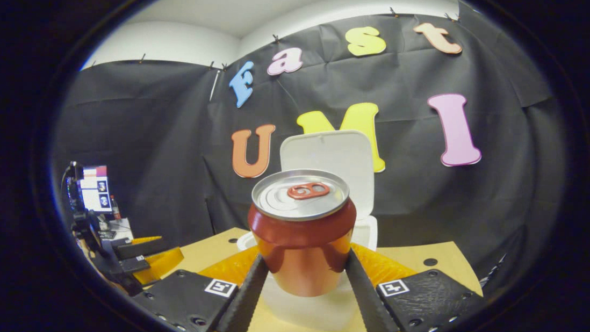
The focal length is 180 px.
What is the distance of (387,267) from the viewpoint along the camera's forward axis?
0.266ft

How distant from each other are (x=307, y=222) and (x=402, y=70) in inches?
30.12

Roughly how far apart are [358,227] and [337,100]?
57.6 cm

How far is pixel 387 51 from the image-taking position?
51.4 centimetres

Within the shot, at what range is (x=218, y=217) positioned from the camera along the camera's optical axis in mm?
1061

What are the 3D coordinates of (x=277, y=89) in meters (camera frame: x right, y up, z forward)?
(-0.100, 0.462, 0.829)

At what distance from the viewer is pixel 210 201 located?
108.1 centimetres

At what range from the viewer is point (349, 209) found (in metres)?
0.090

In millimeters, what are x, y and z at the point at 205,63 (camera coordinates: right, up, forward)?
(-939, 1178, 1255)

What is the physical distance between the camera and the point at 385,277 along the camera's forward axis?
70 mm

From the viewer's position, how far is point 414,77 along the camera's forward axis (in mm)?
466

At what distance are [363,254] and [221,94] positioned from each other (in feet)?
4.435

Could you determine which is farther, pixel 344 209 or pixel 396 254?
pixel 396 254

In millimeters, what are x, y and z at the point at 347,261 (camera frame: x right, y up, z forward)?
(39, -84, 108)

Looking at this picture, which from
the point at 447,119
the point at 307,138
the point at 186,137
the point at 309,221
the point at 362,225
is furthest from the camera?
the point at 186,137

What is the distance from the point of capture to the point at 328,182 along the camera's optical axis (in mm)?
102

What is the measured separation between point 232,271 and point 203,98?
4.660 ft

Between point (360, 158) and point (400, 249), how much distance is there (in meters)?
0.541

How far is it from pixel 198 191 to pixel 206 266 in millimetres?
688

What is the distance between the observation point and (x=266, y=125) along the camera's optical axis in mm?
859

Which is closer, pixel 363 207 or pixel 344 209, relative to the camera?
pixel 344 209

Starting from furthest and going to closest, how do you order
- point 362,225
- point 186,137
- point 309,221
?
point 186,137, point 362,225, point 309,221

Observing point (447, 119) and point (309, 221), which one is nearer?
point (309, 221)
